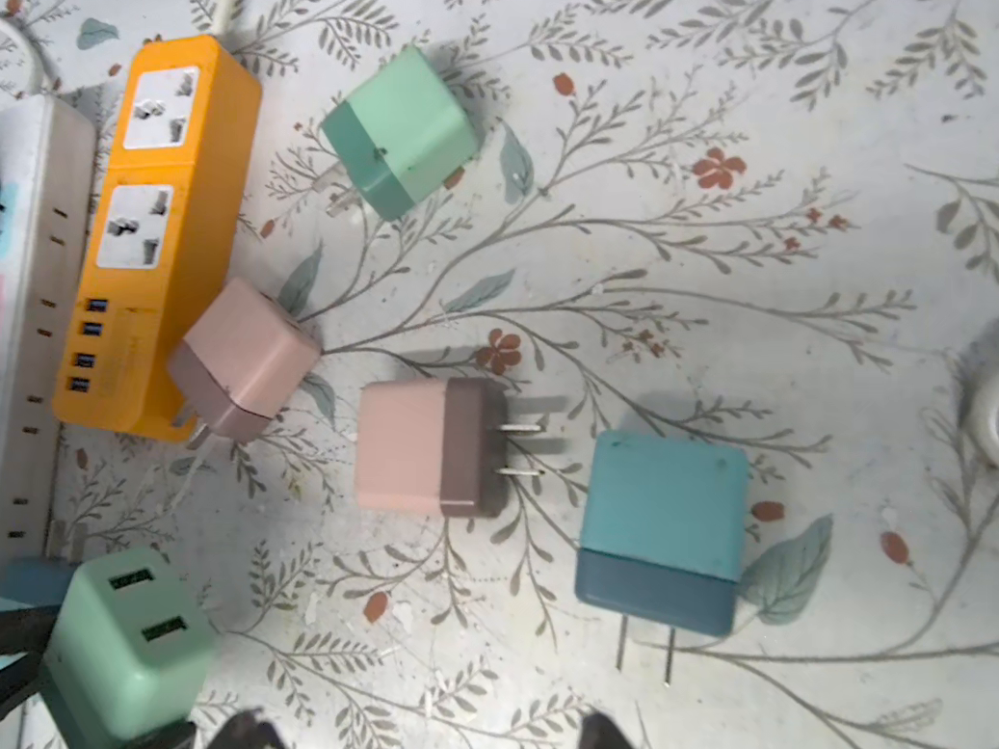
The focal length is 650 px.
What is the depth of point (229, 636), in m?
0.25
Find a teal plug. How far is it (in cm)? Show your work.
Pixel: (398, 133)
Opposite edges: (350, 175), (451, 92)
Size in pixels = √((451 - 350)² + (175 - 92)²) = 131 px
True size ≈ 4.5 cm
Depth = focal length × true size / size in pixels = 650 × 4.5 / 131 = 22.3 cm
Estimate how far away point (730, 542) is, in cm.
16.9
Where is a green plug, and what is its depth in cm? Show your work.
Pixel: (128, 655)
Opposite edges: (81, 565), (157, 728)
Size in pixels = √((157 - 81)² + (728 - 565)²) = 180 px
True size ≈ 4.5 cm
Depth = focal length × true size / size in pixels = 650 × 4.5 / 180 = 16.2 cm
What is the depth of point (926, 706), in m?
0.17
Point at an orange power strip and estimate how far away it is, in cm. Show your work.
Pixel: (160, 241)
Opposite edges: (119, 431), (202, 37)
Size in pixels = √((202 - 119)² + (431 - 37)²) = 403 px
True size ≈ 15.7 cm
Depth = focal length × true size / size in pixels = 650 × 15.7 / 403 = 25.3 cm
